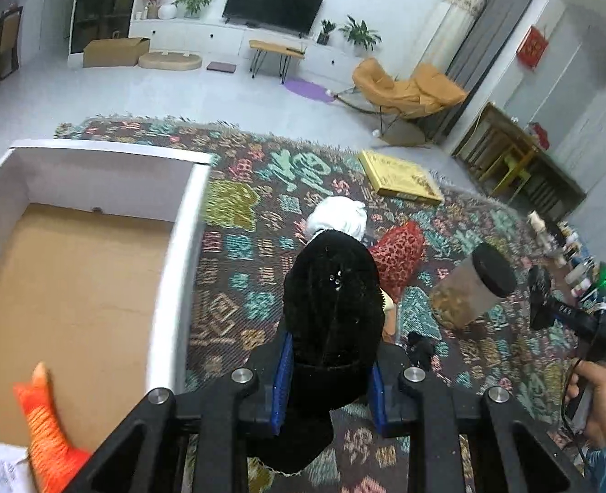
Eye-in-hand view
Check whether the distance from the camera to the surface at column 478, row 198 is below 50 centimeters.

no

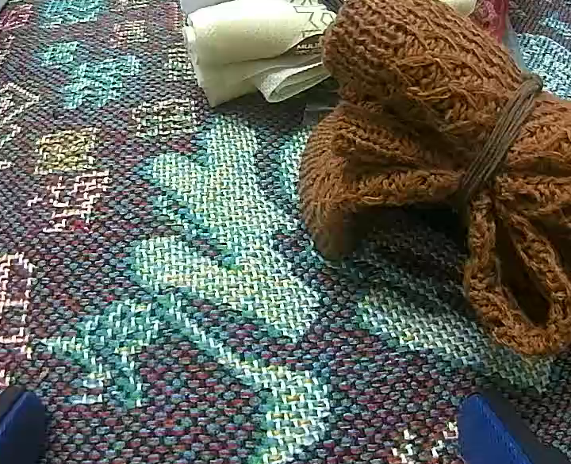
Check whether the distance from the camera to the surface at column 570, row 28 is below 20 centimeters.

no

